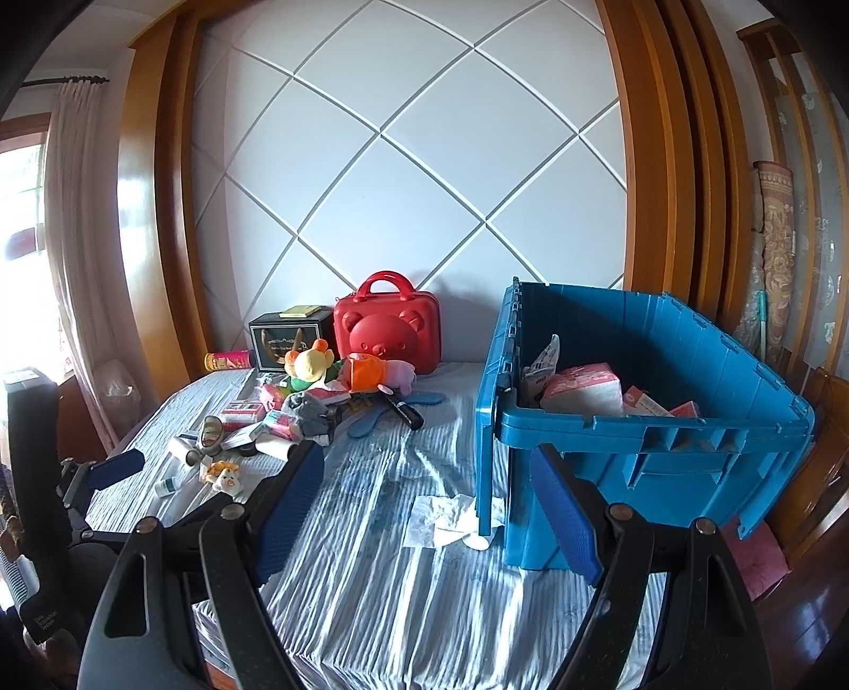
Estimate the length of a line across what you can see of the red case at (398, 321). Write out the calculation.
Physical size: about 29.9 cm
Edge pixels: (334, 307), (440, 330)
Size in the image = sqrt((440 - 334)^2 + (330 - 307)^2) = 108 px
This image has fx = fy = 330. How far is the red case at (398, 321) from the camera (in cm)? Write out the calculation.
Distance from the camera = focal length * physical size / size in the image = 330 * 29.9 / 108 = 91.4 cm
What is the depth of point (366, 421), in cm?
74.1
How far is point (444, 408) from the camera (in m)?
0.783
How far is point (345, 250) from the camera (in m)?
0.952
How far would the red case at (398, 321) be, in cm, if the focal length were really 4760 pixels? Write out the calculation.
Distance from the camera = focal length * physical size / size in the image = 4760 * 29.9 / 108 = 1317.8 cm
